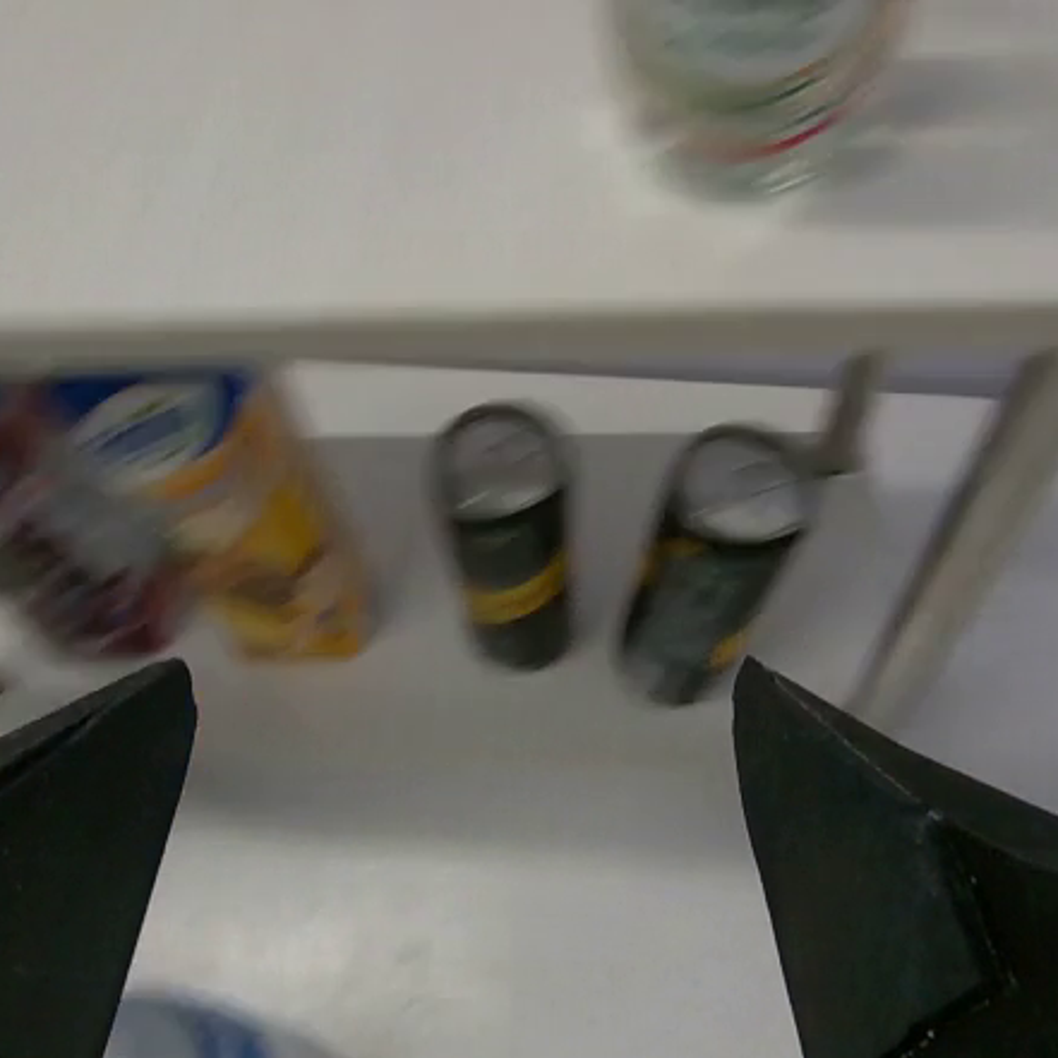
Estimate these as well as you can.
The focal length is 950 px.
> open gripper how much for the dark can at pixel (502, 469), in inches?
About 1.8in
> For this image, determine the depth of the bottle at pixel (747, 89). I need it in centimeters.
About 19.8cm
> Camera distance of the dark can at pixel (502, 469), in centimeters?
About 36.2cm
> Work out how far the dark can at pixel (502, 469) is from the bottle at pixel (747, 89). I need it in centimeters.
About 18.2cm
